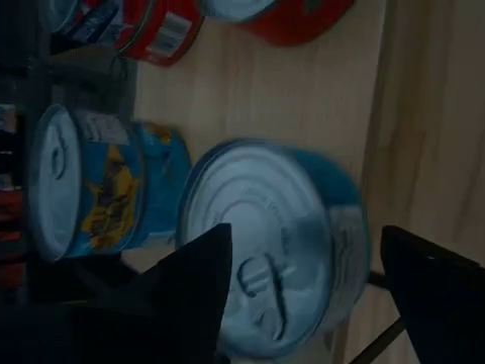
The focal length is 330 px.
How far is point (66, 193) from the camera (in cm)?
16.3
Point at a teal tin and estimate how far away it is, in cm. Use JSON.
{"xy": [281, 233], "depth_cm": 12.0}
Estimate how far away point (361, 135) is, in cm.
12.8
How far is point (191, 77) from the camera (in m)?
0.201
